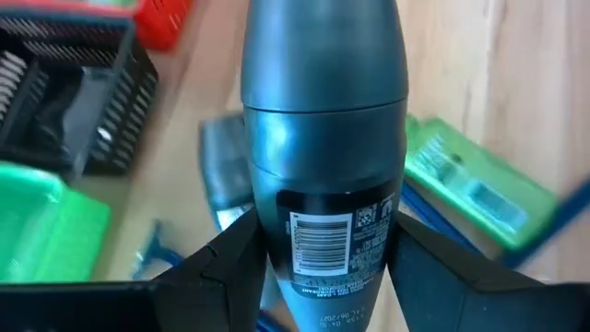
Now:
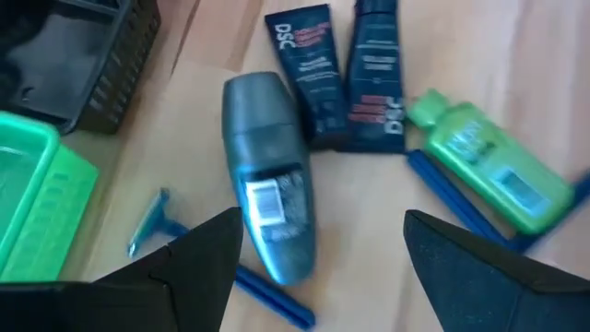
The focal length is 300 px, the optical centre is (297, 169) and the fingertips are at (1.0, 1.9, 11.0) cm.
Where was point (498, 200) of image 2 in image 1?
[475, 216]
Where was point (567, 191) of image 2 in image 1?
[545, 199]
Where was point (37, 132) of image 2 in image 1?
[41, 181]
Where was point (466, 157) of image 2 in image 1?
[433, 174]
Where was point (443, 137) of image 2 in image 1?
[410, 156]
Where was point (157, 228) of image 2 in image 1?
[154, 255]
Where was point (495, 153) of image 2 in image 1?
[462, 167]
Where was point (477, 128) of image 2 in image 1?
[442, 143]
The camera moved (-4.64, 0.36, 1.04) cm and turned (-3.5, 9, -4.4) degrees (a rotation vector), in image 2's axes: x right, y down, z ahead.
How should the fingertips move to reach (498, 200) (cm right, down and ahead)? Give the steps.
Match in image 1: (475, 216)
Lens distortion: small
With the camera's turn undone = (475, 216) rotated by (3.5, -9, 4.4) degrees = (412, 205)
Shift in x = 412 - 498 = -86 px
Pixels from centre = 412 - 297 = 115 px
Depth = (focal length * move right - pixels from centre * move ahead) / shift = (300 * (-4.64) - 115 * 1.04) / (-86) = (-1392 - 119.6) / (-86) = -1511.6 / (-86) = 17.6 cm
Right of the camera = (x - centre x) * depth / focal length = (498 - 297) * 17.6 / 300 = 11.8 cm
Down from the camera = (y - centre y) * depth / focal length = (200 - 169) * 17.6 / 300 = 1.8 cm
Offset = (right, down, depth) - fingertips = (11.8, 1.8, 17.6) - (1.0, 1.9, 11.0) = (10.8, -0.1, 6.6) cm
Would the fingertips close on that exact spot? no
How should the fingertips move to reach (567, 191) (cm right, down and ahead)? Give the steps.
Match in image 1: (545, 199)
Lens distortion: small
With the camera's turn undone = (545, 199) rotated by (3.5, -9, 4.4) degrees = (471, 194)
Shift in x = 471 - 567 = -96 px
Pixels from centre = 471 - 297 = 174 px
Depth = (focal length * move right - pixels from centre * move ahead) / shift = (300 * (-4.64) - 174 * 1.04) / (-96) = (-1392 - 180.96) / (-96) = -1572.96 / (-96) = 16.4 cm
Right of the camera: about 15.0 cm
Down from the camera: about 1.2 cm
Offset = (right, down, depth) - fingertips = (15.0, 1.2, 16.4) - (1.0, 1.9, 11.0) = (14.0, -0.7, 5.4) cm
Would the fingertips close on that exact spot? no
